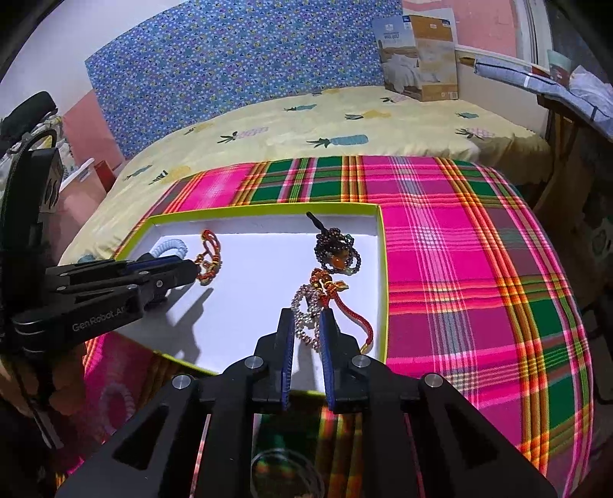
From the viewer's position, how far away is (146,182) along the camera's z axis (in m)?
0.660

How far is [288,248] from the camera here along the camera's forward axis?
215 mm

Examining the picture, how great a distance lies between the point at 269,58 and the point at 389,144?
1.005 m

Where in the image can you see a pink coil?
[115, 402]

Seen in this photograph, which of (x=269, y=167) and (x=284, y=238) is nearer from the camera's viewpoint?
(x=284, y=238)

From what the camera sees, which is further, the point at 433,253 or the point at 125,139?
the point at 125,139

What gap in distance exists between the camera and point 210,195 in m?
0.321

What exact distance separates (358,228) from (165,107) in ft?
4.627

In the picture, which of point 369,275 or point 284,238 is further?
point 284,238

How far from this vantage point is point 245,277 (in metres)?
0.200

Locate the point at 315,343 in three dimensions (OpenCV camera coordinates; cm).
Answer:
(0.7, 5.7, 14.8)

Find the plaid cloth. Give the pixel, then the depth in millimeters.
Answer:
[460,249], 180 millimeters

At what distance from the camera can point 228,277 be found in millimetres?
202

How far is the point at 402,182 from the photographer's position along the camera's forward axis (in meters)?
0.263

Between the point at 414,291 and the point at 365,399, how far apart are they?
11.9cm

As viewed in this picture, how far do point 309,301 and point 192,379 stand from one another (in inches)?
4.38

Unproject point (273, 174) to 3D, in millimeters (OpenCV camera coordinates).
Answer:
(-46, -121, 327)

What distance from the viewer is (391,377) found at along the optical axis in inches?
2.68

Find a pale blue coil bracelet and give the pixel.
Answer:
[171, 245]

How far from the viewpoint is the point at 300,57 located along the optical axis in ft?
3.184
